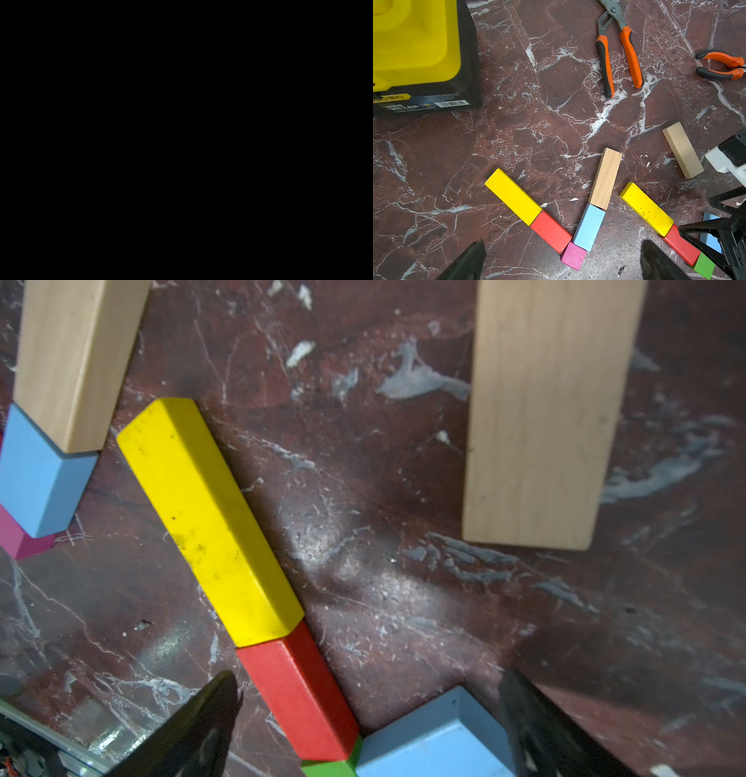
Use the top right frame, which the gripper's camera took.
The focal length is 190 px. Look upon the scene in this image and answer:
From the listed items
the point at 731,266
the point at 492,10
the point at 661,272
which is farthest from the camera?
the point at 492,10

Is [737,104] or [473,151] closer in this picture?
[473,151]

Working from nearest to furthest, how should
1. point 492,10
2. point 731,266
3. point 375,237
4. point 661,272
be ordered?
point 661,272
point 731,266
point 375,237
point 492,10

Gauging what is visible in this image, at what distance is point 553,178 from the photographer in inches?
12.13

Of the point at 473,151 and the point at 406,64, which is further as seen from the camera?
the point at 473,151

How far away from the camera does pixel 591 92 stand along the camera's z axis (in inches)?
13.31

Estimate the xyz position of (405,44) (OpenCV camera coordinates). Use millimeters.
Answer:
(-120, -70, 148)

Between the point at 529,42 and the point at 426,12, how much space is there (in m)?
0.204

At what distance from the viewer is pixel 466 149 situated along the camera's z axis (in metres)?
0.302

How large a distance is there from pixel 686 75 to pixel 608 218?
29.8cm

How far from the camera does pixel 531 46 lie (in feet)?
1.118

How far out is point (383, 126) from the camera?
0.296 m

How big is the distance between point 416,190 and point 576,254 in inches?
10.23

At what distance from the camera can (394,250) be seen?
27.1cm

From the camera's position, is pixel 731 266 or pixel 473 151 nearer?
pixel 731 266

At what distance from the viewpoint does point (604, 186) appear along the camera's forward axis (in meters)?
0.300

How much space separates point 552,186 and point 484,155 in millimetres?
119

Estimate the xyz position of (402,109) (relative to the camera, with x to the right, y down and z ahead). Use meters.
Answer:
(-0.222, -0.041, 0.267)

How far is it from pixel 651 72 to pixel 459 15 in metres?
0.321

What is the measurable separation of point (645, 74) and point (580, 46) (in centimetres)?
13.3

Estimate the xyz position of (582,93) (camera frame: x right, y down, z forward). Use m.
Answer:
(0.042, -0.079, 0.336)

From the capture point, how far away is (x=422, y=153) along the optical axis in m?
0.295

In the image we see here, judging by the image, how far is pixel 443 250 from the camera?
0.276m
